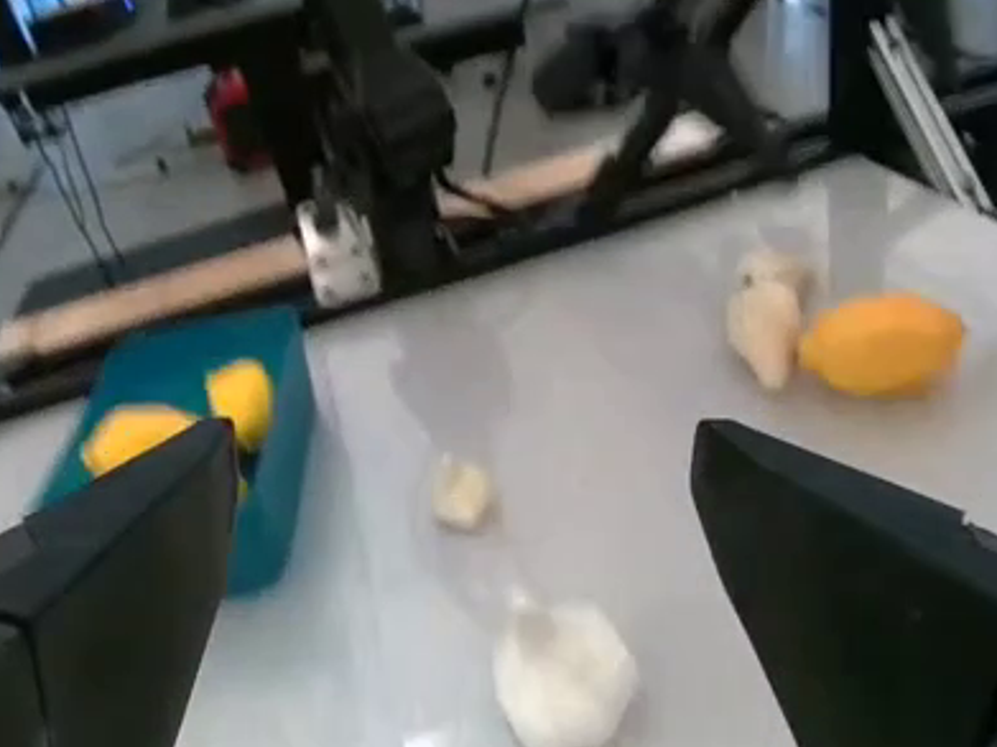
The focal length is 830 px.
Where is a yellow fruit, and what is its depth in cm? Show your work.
Position in the image: (880, 345)
Edge pixels: (882, 297), (882, 396)
Apparent span = 396 - 297 = 99 px
Real span: about 5.0 cm
Distance from the camera = focal length * real span / apparent span = 830 * 5.0 / 99 = 41.9 cm
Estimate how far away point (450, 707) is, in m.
0.346
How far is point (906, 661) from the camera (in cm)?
6.9
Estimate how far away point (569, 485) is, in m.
0.433
